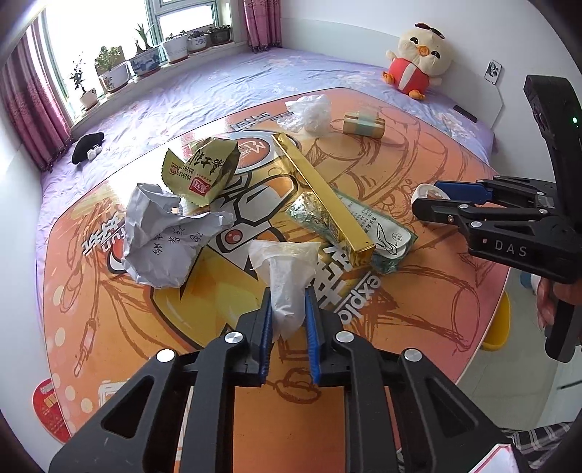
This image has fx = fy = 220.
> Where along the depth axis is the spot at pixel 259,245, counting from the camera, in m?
Roughly 0.136 m from the viewpoint.
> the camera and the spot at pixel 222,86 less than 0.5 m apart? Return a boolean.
false
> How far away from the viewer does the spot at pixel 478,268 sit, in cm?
Roughly 13.5 cm from the viewpoint.
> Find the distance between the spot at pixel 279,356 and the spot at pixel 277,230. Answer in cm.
Straight line: 8.6 cm.
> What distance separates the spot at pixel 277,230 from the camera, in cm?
Depth: 16.0 cm.
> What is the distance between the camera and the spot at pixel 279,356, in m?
That's 0.111 m.
